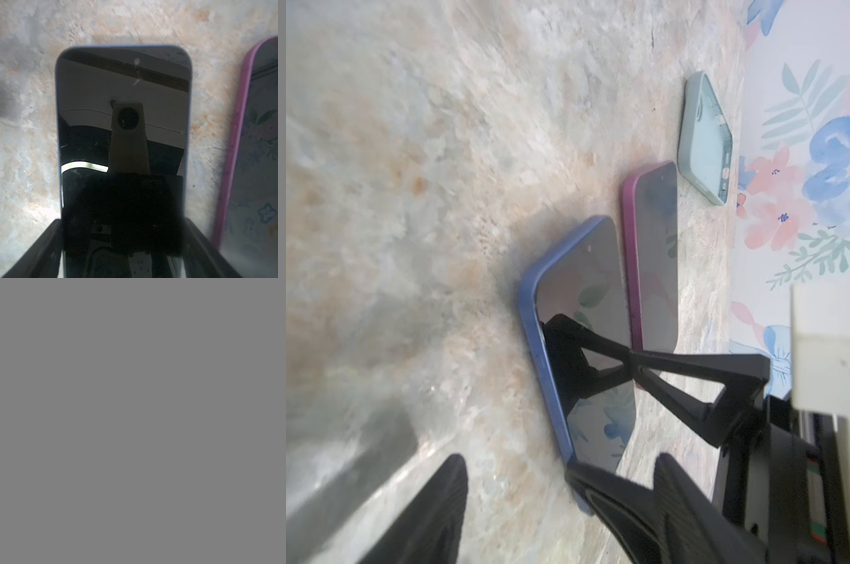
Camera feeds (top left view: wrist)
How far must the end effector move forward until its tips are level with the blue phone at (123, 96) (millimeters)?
~22 mm
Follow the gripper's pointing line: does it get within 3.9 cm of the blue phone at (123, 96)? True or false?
false
